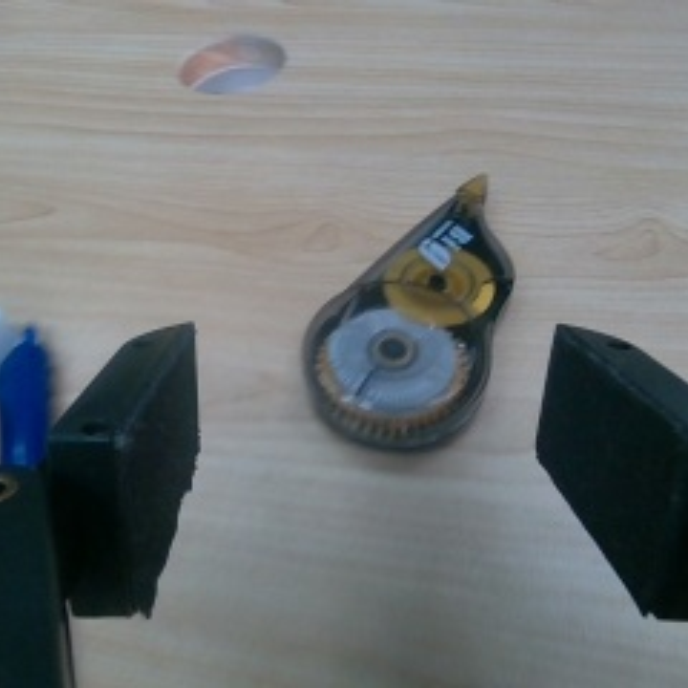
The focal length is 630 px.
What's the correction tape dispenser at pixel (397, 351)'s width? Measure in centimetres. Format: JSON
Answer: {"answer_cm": 4.7}
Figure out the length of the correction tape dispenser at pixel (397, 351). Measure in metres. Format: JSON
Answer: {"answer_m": 0.070}
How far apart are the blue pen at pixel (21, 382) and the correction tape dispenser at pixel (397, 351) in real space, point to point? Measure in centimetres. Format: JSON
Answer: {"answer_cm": 10.4}
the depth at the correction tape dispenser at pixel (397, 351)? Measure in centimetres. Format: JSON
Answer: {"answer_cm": 16.2}
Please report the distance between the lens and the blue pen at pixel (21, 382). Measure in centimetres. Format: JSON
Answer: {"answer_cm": 17.3}
